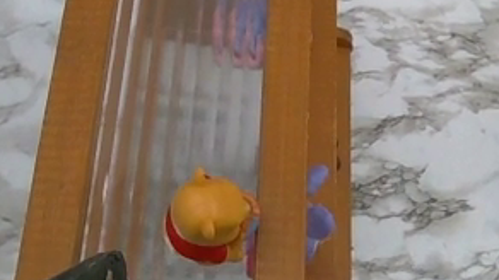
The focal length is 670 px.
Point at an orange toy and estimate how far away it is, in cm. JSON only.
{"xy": [211, 214], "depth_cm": 21.7}
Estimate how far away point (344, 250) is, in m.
0.55
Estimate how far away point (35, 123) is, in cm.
55.8
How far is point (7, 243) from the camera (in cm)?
52.0
